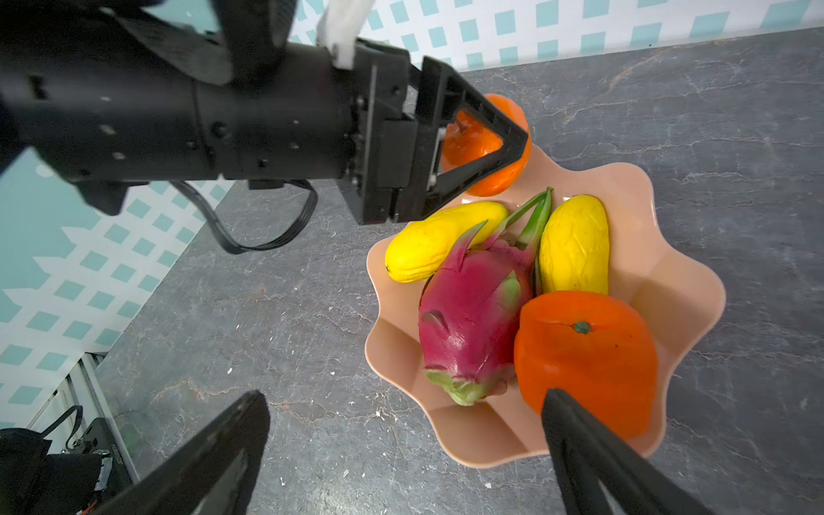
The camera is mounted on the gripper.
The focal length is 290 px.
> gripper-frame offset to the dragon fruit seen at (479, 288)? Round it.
Right 5 centimetres, then down 3 centimetres, then forward 11 centimetres.
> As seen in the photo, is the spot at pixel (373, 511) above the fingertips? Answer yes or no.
No.
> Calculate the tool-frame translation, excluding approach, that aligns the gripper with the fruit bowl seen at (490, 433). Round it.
Right 6 centimetres, then down 11 centimetres.
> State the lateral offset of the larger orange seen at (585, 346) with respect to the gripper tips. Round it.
Right 9 centimetres.
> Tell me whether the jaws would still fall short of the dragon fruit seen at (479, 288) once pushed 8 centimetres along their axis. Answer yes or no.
Yes.
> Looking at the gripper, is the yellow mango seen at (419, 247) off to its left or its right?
Right.
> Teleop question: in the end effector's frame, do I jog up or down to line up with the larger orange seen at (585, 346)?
Down.
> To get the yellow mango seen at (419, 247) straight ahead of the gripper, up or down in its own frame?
Down.
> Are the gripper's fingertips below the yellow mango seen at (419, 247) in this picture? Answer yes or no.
Yes.
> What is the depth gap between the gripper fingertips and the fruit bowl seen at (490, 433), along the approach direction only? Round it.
6 centimetres.
